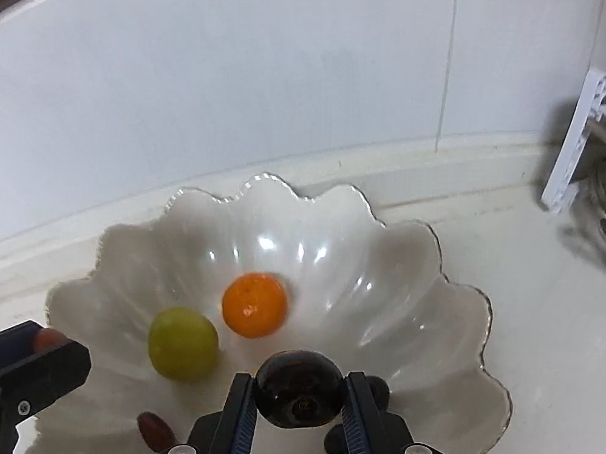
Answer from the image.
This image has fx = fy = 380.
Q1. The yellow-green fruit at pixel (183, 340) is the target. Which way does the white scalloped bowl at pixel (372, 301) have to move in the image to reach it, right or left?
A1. left

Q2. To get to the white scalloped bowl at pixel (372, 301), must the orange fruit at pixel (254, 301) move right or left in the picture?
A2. right

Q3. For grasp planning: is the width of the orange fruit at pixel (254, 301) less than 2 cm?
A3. no

